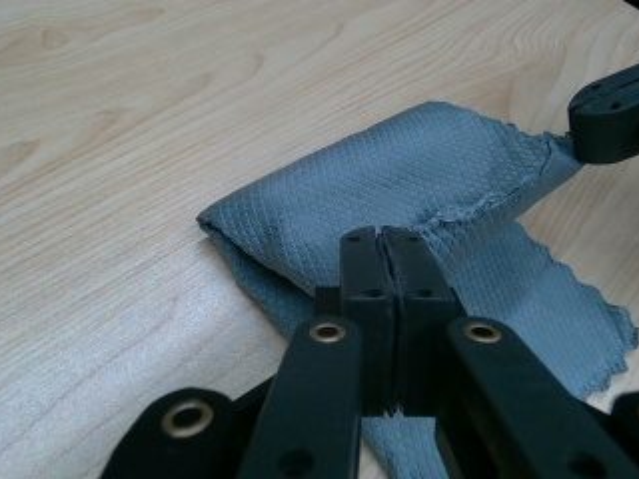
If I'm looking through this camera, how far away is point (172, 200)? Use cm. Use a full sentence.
The range from the camera to point (172, 200) is 17.1cm.
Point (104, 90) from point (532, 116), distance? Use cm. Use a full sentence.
Taking depth into account, point (104, 90) and point (532, 116) are 22.7cm apart.
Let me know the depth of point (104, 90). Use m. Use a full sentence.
Measured from the camera, point (104, 90) is 0.196m away.
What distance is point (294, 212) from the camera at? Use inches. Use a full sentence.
Seen from the camera, point (294, 212) lies at a depth of 5.3in.
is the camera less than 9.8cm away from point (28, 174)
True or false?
false
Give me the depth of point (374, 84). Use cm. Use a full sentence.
Point (374, 84) lies at roughly 23.6cm from the camera.
